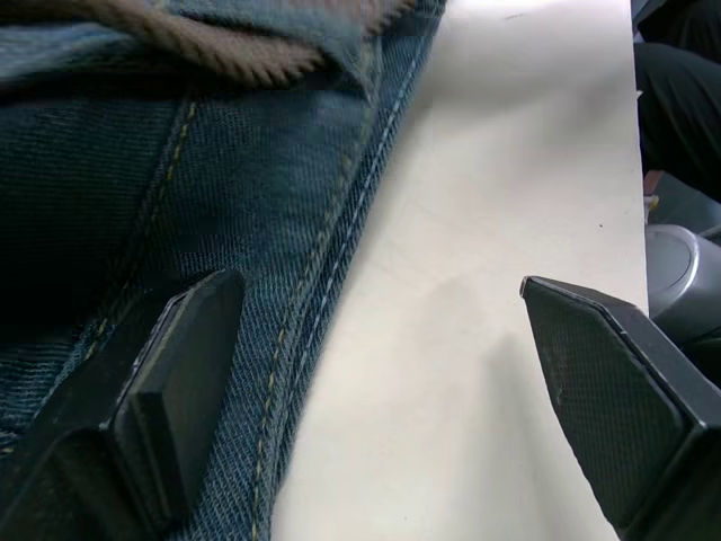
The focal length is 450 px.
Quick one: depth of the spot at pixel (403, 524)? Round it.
9 cm.
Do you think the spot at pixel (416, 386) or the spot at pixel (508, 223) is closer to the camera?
The spot at pixel (416, 386).
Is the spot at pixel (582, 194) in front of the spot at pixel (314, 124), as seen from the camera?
No.
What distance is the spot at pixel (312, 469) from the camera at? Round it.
9 cm.
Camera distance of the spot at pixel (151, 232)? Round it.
10 cm.
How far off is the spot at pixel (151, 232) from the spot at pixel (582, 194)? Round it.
13 cm.
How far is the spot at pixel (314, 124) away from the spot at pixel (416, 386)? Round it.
7 cm.
